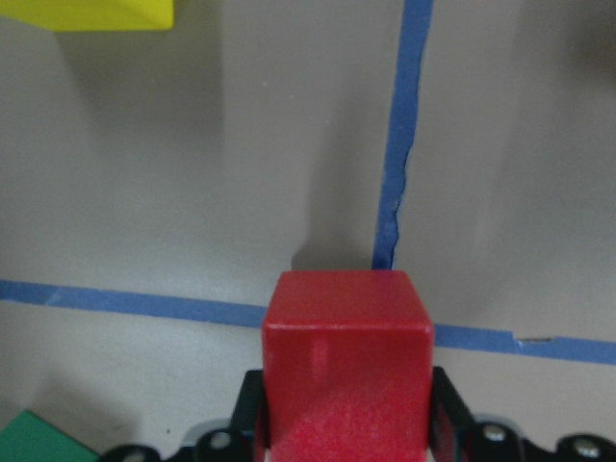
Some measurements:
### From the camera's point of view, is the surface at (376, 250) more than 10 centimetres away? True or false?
True

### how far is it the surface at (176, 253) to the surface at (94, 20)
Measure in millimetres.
Between the surface at (176, 253) and the surface at (94, 20), the distance is 89 millimetres.

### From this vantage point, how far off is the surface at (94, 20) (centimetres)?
Relative to the camera, the surface at (94, 20) sits at a depth of 14.8 centimetres.

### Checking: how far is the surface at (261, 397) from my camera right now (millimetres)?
In this image, the depth of the surface at (261, 397) is roughly 136 millimetres.

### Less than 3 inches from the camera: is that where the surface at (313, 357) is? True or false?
False

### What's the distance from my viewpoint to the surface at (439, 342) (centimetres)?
From the viewpoint of this photo, the surface at (439, 342) is 18.4 centimetres away.

